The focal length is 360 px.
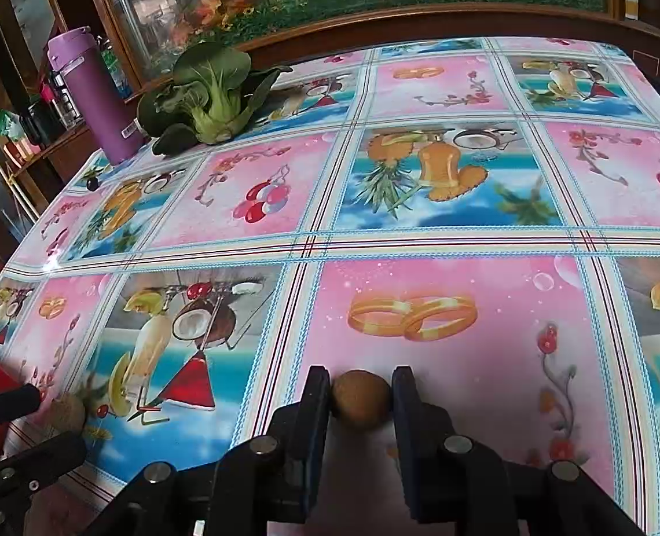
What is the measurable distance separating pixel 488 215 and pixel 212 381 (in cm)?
15.8

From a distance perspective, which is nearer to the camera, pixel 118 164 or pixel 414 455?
pixel 414 455

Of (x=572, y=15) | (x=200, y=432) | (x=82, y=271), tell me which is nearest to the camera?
(x=200, y=432)

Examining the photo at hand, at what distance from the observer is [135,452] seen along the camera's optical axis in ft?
0.43

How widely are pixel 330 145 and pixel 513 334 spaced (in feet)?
0.65

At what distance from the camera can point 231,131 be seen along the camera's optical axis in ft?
1.07

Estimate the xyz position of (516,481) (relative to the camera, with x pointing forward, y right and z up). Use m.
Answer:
(0.061, 0.041, -0.048)

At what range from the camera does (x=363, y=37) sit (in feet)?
3.10

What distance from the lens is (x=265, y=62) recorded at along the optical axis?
3.447 feet

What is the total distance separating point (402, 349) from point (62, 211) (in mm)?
477

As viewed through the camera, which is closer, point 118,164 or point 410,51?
point 410,51

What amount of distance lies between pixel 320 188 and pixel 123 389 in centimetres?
16.8

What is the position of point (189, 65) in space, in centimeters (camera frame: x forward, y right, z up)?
(28.7, -14.0, 19.6)

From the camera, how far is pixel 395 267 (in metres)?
0.16

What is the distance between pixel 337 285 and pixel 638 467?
0.15 m

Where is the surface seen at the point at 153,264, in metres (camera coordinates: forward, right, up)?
(0.223, -0.122, 0.004)

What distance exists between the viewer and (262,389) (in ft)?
0.46

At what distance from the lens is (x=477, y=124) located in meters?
0.24

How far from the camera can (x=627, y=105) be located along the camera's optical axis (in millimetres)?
223

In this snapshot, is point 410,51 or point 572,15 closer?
point 410,51

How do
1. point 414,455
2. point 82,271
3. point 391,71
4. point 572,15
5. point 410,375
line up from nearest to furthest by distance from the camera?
1. point 414,455
2. point 410,375
3. point 82,271
4. point 391,71
5. point 572,15

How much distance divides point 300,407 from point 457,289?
8.7cm

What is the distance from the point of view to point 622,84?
24.1 cm
